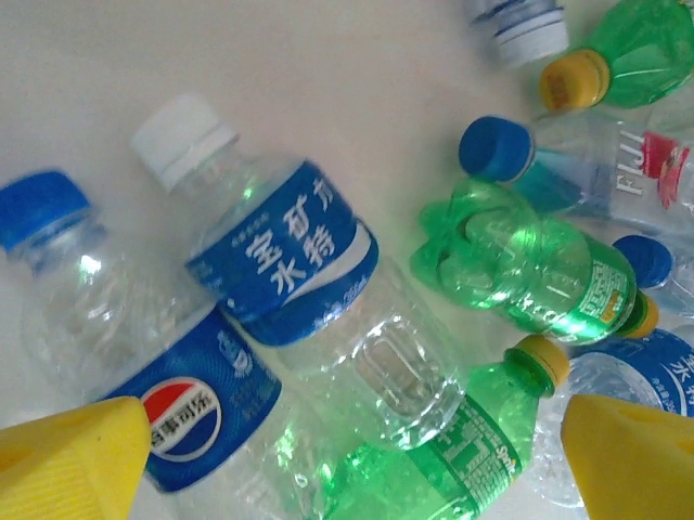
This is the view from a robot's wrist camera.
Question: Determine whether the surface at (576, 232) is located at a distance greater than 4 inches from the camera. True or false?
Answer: True

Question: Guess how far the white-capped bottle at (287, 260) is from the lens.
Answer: Roughly 5.6 inches

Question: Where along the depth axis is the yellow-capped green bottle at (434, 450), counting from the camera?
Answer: Roughly 7.4 inches

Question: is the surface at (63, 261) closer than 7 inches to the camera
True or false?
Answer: True

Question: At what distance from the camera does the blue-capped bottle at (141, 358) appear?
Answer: Roughly 5.5 inches

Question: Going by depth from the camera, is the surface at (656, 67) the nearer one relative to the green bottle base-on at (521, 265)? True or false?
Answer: False

